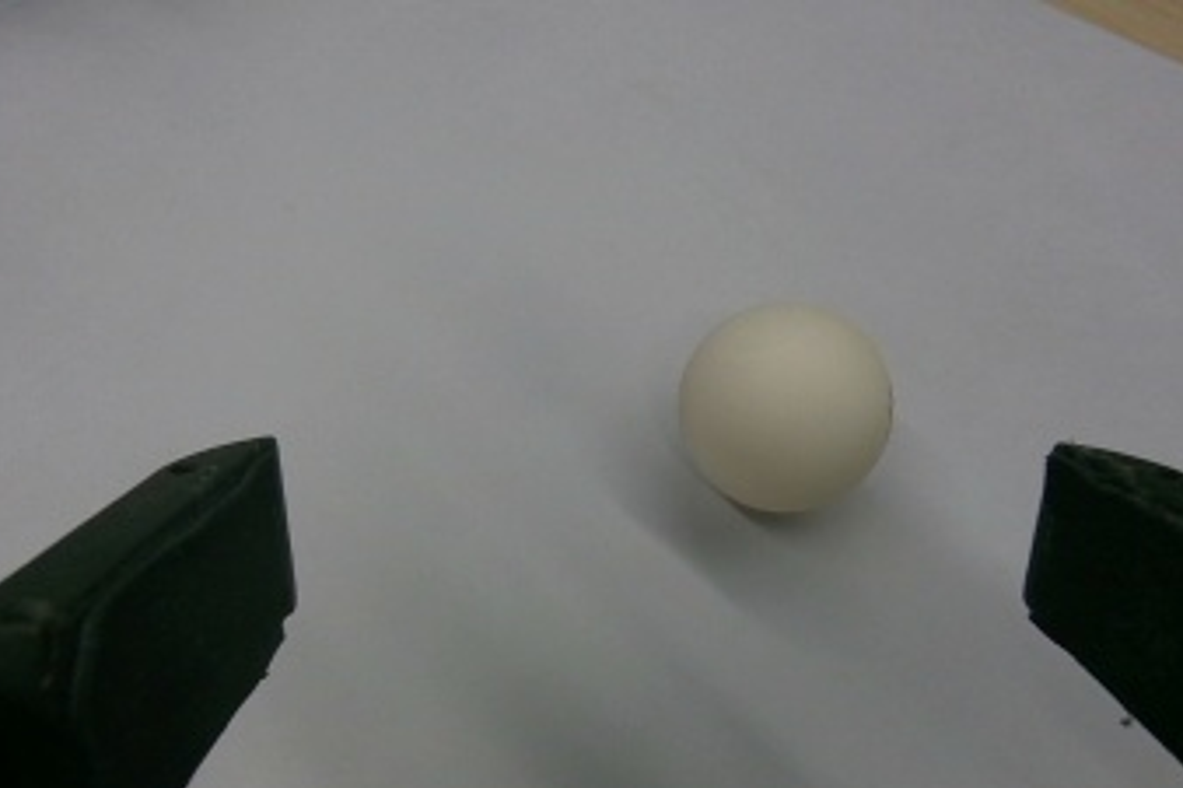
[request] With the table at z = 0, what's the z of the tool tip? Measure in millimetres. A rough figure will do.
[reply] I'd estimate 42 millimetres.
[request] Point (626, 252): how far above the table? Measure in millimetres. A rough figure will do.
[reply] Its height is 0 millimetres.
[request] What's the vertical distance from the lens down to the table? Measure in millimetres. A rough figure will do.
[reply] The camera is at 142 millimetres.
